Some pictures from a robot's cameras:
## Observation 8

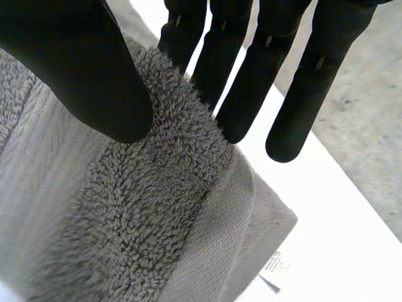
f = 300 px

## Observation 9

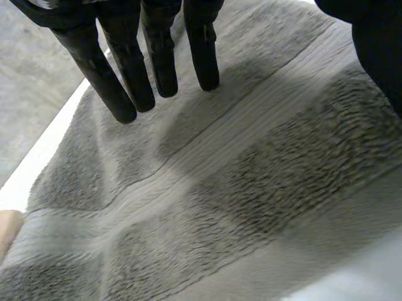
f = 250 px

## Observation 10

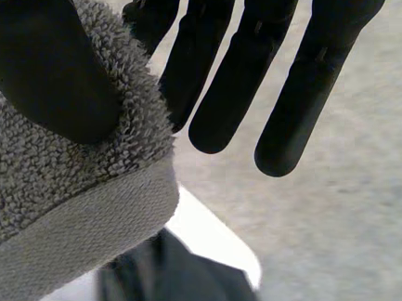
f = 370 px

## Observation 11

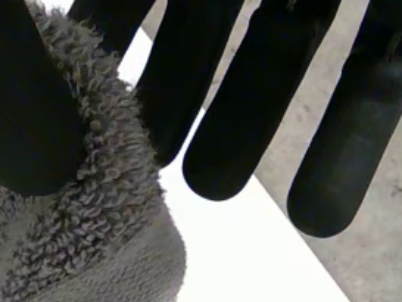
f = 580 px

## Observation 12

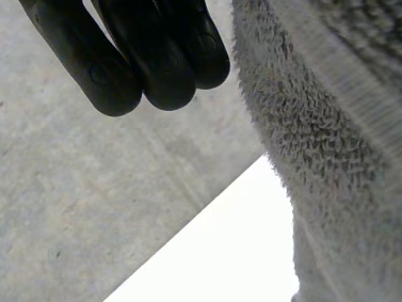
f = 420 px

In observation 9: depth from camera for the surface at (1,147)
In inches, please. 22.2
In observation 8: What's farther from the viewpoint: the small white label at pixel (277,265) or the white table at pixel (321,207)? white table
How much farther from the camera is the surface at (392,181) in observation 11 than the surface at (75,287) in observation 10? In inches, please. 7.6
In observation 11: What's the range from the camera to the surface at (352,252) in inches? 24.1
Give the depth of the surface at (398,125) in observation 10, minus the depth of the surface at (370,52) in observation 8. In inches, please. 5.0
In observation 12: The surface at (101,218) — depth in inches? 25.4
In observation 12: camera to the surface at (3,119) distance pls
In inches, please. 22.9
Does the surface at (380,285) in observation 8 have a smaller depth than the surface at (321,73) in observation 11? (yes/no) Yes
